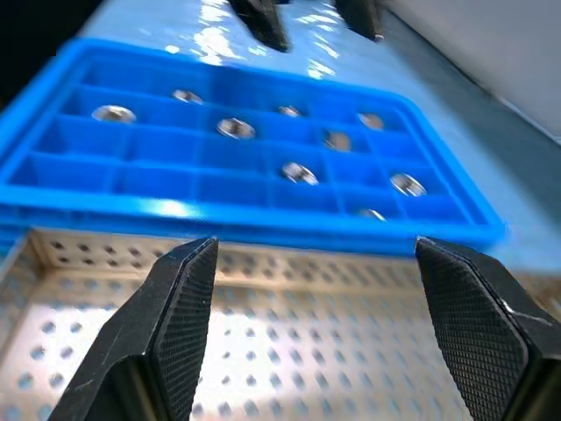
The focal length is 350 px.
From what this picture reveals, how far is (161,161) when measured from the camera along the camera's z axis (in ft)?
0.97

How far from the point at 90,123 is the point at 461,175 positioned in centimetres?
31.1

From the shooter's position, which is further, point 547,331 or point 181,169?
point 181,169

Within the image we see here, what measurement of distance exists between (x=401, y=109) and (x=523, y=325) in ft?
1.22

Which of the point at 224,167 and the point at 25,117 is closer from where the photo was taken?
the point at 25,117

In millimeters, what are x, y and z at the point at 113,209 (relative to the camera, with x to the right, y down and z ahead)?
(-88, -2, 186)

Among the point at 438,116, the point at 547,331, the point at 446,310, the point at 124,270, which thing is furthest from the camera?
the point at 438,116

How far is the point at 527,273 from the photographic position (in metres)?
0.27

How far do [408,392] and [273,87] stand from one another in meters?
0.30

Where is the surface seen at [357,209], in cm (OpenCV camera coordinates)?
(6.9, -0.2, 29.2)

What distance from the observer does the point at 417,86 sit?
599 millimetres

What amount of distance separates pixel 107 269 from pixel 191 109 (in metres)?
0.17

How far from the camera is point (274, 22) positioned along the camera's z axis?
170mm

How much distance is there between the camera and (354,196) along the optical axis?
0.938 ft

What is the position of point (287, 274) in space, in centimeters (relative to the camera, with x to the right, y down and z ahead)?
(0.8, 4.2, 23.5)

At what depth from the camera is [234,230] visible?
0.688 feet

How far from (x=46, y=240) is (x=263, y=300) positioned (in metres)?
0.14

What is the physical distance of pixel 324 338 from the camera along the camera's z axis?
22.5cm

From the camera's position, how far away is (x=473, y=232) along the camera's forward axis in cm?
25.0

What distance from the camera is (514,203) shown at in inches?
15.44

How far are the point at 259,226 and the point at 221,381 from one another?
3.55 inches

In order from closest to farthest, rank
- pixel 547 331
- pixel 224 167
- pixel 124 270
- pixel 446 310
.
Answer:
pixel 547 331 < pixel 446 310 < pixel 124 270 < pixel 224 167

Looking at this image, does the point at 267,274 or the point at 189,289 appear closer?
the point at 189,289
